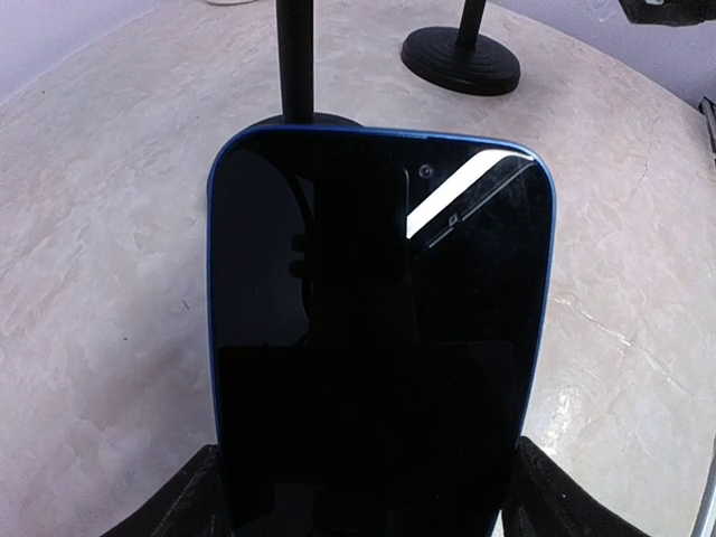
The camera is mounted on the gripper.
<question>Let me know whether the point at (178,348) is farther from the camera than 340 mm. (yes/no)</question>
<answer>No.</answer>
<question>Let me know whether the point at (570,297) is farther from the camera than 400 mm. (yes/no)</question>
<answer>No.</answer>
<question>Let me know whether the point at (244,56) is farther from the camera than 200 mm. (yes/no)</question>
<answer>Yes.</answer>
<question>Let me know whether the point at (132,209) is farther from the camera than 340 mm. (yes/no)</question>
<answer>No.</answer>
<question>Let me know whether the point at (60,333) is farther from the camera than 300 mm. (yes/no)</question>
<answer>No.</answer>
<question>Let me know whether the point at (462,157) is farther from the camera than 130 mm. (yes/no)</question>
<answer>No.</answer>
